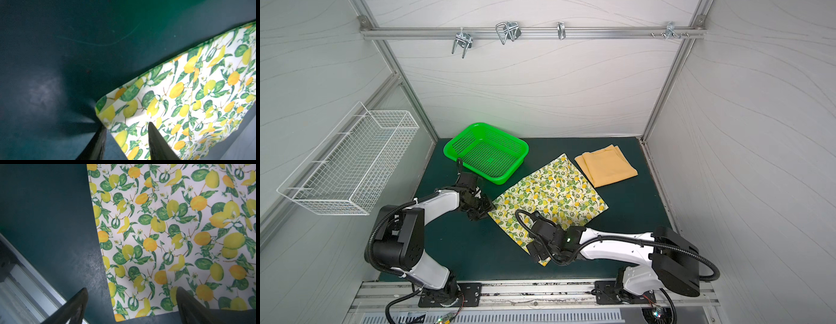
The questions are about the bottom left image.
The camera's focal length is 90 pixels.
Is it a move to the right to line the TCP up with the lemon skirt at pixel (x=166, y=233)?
Yep.
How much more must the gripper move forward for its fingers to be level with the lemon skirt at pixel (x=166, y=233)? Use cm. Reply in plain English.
Along where the gripper points, the separation between its tips and the lemon skirt at pixel (x=166, y=233) is 8.4 centimetres.
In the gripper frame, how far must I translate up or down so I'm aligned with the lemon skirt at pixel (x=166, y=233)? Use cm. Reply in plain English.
In gripper coordinates, the vertical delta from the gripper's pointing axis to the lemon skirt at pixel (x=166, y=233) is 3.0 centimetres up.
